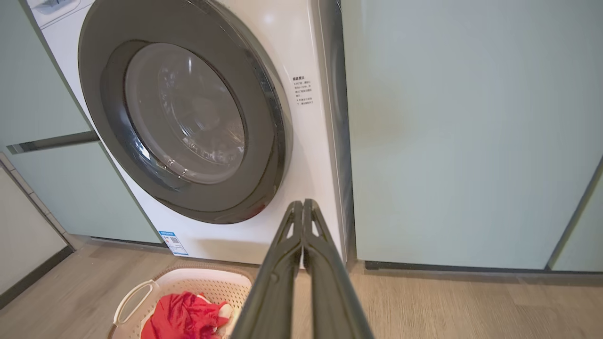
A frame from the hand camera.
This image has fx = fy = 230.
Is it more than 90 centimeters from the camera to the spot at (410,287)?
no
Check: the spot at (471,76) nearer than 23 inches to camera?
yes
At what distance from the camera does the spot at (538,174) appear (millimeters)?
385 millimeters.
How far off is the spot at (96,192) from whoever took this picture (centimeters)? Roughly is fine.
The camera is 73 centimeters from the spot at (96,192).
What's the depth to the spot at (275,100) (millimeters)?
About 374 millimeters from the camera.
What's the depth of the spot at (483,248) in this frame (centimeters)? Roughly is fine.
Depth: 49 centimeters.
